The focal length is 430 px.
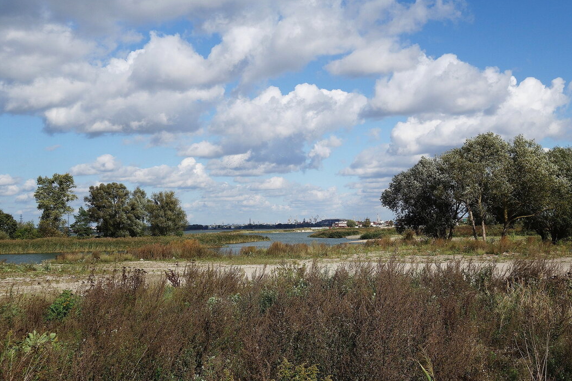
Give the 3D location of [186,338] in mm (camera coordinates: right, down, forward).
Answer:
(-1050, 1564, 4517)

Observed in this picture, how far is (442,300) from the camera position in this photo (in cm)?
616

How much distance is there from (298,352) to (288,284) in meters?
3.44

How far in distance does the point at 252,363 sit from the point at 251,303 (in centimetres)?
243

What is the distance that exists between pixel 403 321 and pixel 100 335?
3032mm

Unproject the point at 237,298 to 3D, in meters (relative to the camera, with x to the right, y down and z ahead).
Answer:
(-0.78, 1.76, 6.95)

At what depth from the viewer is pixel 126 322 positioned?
464 cm

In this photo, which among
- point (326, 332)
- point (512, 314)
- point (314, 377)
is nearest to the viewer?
point (314, 377)

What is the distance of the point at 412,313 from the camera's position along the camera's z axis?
15.4 feet

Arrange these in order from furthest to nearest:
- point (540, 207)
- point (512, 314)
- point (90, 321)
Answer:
point (540, 207) → point (512, 314) → point (90, 321)

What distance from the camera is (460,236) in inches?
1771

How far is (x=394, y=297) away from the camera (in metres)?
4.99

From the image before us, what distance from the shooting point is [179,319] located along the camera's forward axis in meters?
4.84

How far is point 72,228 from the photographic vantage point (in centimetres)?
5680

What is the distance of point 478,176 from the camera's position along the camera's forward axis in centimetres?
2891

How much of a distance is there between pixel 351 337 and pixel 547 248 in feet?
74.6

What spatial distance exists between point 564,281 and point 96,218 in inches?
2346

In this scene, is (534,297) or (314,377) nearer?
(314,377)

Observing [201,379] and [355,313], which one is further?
[355,313]

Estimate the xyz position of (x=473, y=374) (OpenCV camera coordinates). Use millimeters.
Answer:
(1827, 1793, 4069)

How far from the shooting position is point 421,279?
8.51 meters

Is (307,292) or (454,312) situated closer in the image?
(454,312)

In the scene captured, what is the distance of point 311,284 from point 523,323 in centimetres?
308
